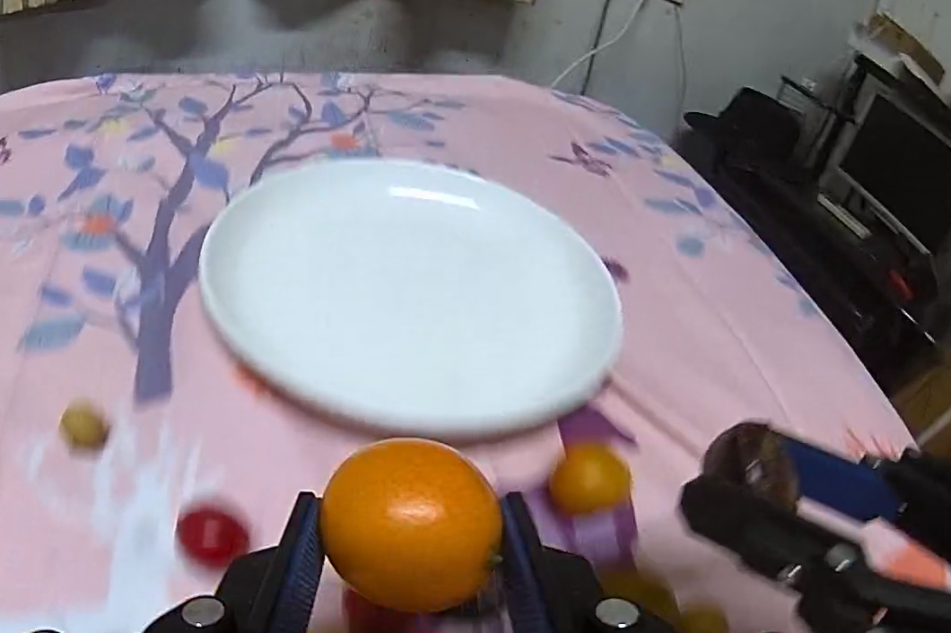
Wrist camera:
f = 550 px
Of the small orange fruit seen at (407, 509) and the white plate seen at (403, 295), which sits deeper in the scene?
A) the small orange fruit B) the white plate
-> B)
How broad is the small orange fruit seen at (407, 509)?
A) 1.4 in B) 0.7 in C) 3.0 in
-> A)
